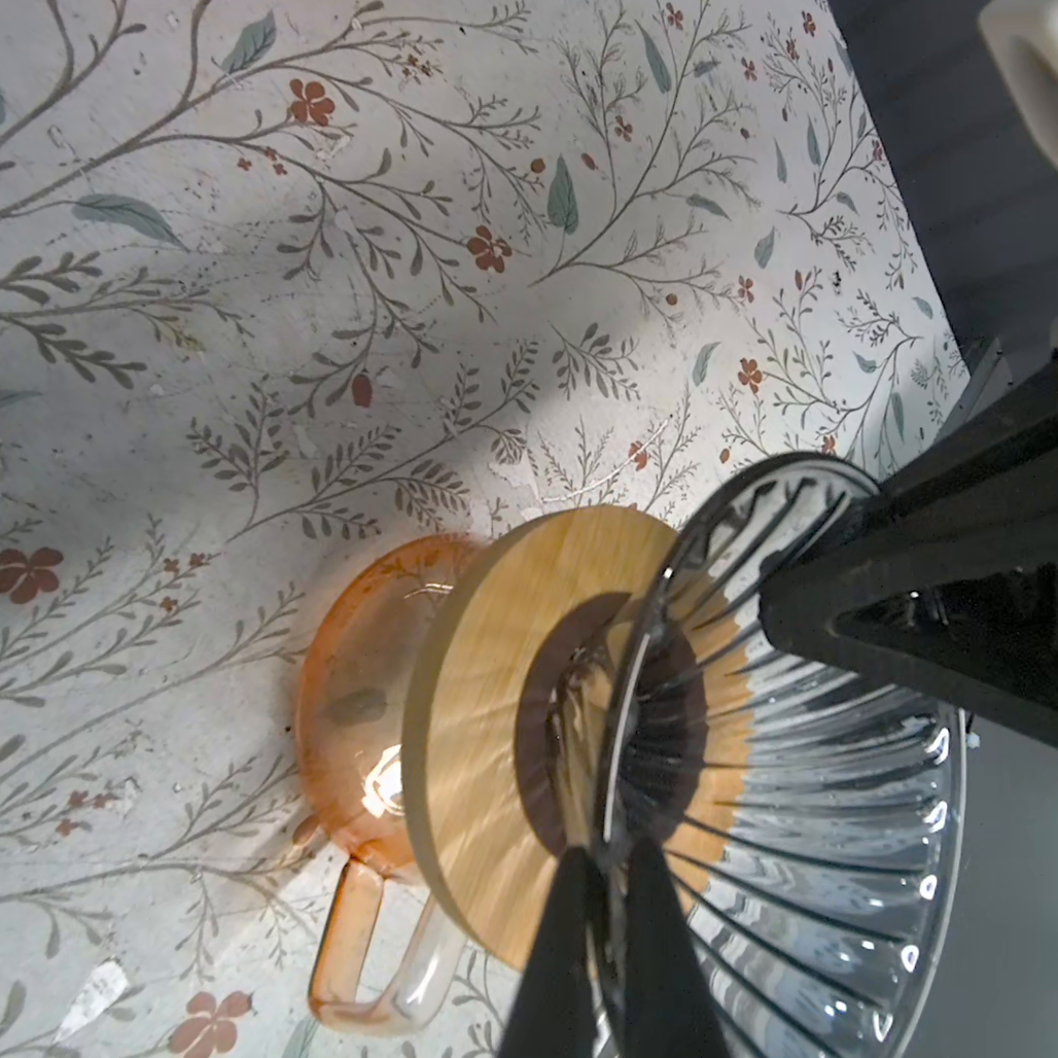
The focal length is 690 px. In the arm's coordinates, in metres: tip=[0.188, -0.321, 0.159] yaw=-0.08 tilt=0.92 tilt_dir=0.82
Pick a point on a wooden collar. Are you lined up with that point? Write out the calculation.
Wooden collar: at (485, 705)
Going straight down, the gripper lands at: (427, 817)
Error right in the image ≈ 0.011 m
Error up in the image ≈ 0.019 m
Image right, in the arm's axes = (cos(yaw), sin(yaw)) = (cos(-0.08), sin(-0.08)) = (0.997, -0.080)
Image up, in the arm's axes = (-sin(yaw), cos(yaw)) = (0.080, 0.997)
Move = error right × image right + error up × image up = 0.011 × (0.997, -0.080) + 0.019 × (0.080, 0.997) = (0.012, 0.018) m
Target = tip + move = (0.188, -0.321) + (0.012, 0.018) = (0.200, -0.303) m
Length of the move = √(0.012² + 0.018²) = 0.022 m
Lined up (within 0.02 m)? 0.022 ≥ 0.02, so no
